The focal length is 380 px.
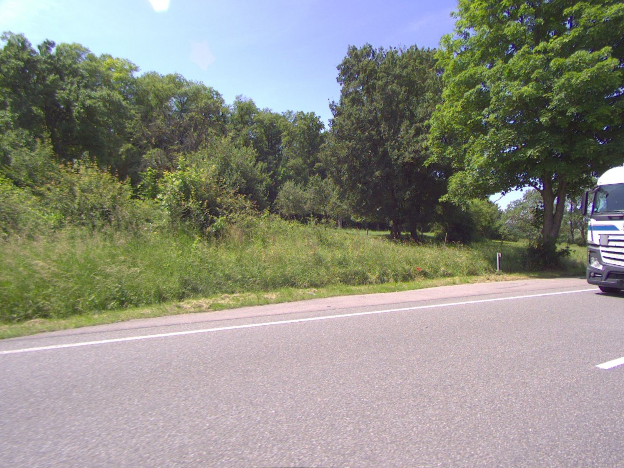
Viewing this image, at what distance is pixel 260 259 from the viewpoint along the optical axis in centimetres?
1285

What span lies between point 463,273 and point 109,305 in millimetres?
13089

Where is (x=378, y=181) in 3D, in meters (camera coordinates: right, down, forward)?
(4.88, -3.69, 28.64)

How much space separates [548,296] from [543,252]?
37.3 ft

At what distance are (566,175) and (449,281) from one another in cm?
1155

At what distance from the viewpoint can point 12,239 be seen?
8.94 metres

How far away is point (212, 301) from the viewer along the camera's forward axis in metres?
7.95

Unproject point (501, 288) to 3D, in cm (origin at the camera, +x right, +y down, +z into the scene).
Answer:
(554, 153, 1150)

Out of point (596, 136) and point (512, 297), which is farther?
point (596, 136)

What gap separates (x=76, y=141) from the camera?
3060 centimetres

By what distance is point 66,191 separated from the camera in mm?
12131

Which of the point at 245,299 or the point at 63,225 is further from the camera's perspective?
the point at 63,225

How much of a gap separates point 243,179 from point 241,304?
73.6 ft

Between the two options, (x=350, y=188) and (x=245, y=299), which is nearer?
(x=245, y=299)

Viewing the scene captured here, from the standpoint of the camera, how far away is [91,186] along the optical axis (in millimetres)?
12414

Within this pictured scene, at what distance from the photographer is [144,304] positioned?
8.10m

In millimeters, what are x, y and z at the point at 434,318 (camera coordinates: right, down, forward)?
(2255, 1496, 7175)

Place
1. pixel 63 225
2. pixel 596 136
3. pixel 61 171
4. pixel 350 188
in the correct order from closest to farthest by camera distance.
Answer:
1. pixel 63 225
2. pixel 61 171
3. pixel 596 136
4. pixel 350 188

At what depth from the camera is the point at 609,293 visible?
11.0m

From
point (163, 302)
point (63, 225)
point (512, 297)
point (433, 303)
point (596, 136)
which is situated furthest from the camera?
point (596, 136)

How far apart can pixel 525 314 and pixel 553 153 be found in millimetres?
14417

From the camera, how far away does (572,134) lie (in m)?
15.9

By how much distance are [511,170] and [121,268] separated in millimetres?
18243
